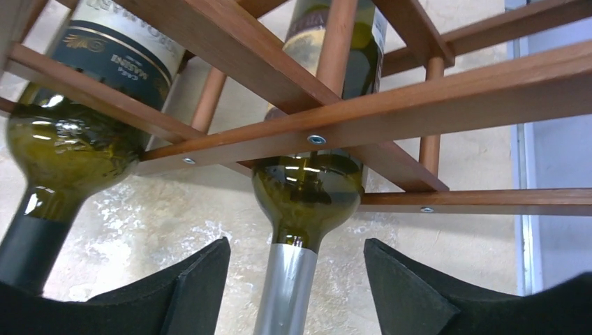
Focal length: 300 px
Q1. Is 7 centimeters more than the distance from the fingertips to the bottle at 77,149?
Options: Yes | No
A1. No

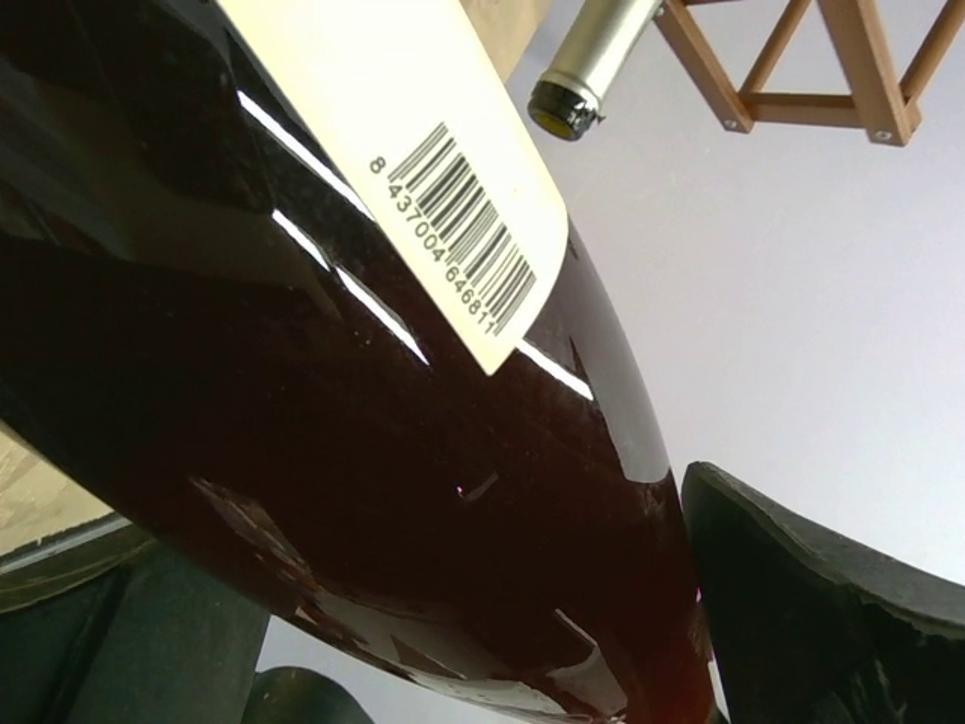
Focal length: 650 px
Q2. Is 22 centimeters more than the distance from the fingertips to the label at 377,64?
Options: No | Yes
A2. Yes

